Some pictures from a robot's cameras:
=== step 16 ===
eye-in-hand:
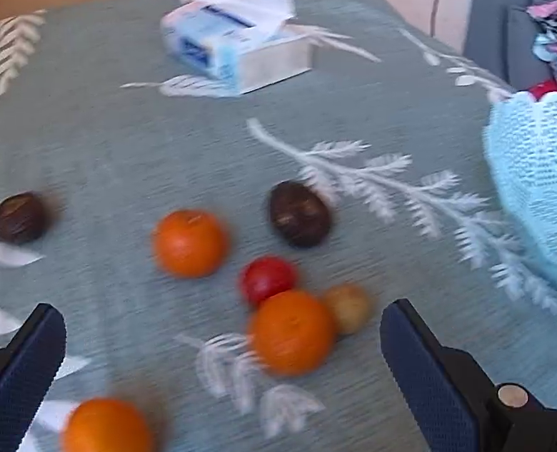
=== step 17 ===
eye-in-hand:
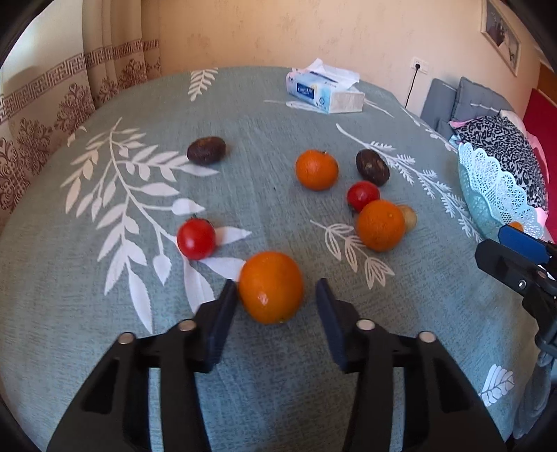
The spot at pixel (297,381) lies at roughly 96 millimetres from the camera.
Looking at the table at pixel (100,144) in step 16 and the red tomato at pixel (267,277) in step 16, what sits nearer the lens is the red tomato.
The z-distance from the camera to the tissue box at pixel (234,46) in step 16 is 348 millimetres.
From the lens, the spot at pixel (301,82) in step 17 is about 310 millimetres away.
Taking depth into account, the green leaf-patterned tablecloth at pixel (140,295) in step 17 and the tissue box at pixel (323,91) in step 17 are 354 millimetres apart.
